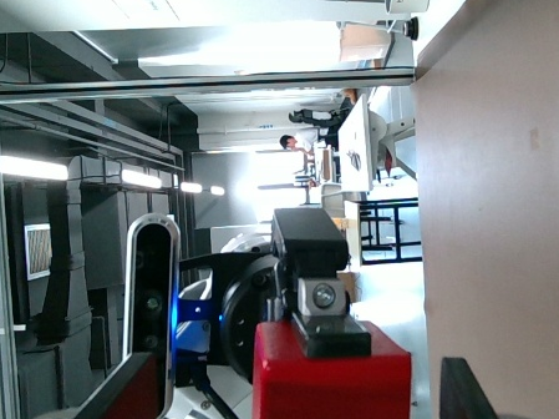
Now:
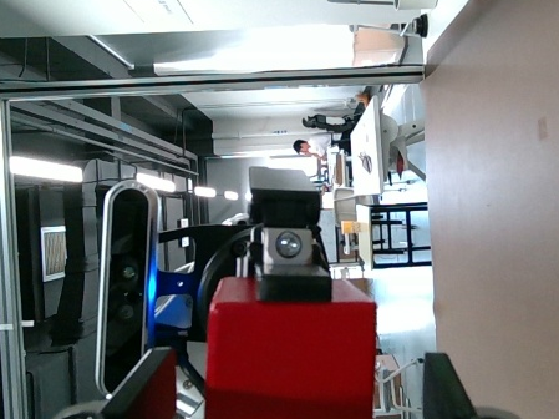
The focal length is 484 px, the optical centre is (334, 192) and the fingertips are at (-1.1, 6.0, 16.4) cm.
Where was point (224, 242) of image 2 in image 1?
[243, 272]
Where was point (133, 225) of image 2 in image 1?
[156, 258]
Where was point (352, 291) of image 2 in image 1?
[384, 338]
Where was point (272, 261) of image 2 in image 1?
[309, 312]
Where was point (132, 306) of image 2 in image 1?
[157, 336]
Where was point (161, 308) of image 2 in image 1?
[180, 333]
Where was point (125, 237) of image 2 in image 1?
[148, 269]
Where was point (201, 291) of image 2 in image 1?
[223, 321]
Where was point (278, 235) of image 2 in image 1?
[314, 287]
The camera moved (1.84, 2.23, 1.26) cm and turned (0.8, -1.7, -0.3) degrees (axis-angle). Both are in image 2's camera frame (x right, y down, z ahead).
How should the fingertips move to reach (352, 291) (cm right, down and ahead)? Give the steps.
Match in image 1: (384, 338)
Lens distortion: small
Without the rotation = (384, 338) rotated by (-0.8, 1.7, 0.3) degrees = (398, 346)
Shift in y = 346 - 291 = 55 px
Pixels from centre = 346 - 192 = 154 px
Depth = (focal length * move down - pixels from centre * move ahead) / shift = (484 * 2.23 - 154 * 1.26) / 55 = (1079.32 - 194.04) / 55 = 885.28 / 55 = 16.1 cm
Right of the camera = (x - centre x) * depth / focal length = (352 - 334) * 16.1 / 484 = 0.6 cm
Down from the camera = (y - centre y) * depth / focal length = (291 - 192) * 16.1 / 484 = 3.3 cm
Offset = (right, down, depth) - fingertips = (0.6, 3.3, 16.1) - (-1.1, 6.0, 16.4) = (1.7, -2.7, -0.3) cm
Between the fingers? no
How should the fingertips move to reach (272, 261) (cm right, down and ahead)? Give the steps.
Match in image 1: (309, 312)
Lens distortion: small
Without the rotation = (309, 312) rotated by (-0.8, 1.7, 0.3) degrees = (323, 319)
Shift in y = 319 - 261 = 58 px
Pixels from centre = 319 - 192 = 127 px
Depth = (focal length * move down - pixels from centre * move ahead) / shift = (484 * 2.23 - 127 * 1.26) / 58 = (1079.32 - 160.02) / 58 = 919.3 / 58 = 15.8 cm
Right of the camera = (x - centre x) * depth / focal length = (272 - 334) * 15.8 / 484 = -2.0 cm
Down from the camera = (y - centre y) * depth / focal length = (261 - 192) * 15.8 / 484 = 2.3 cm
Offset = (right, down, depth) - fingertips = (-2.0, 2.3, 15.8) - (-1.1, 6.0, 16.4) = (-0.9, -3.7, -0.6) cm
Between the fingers? no
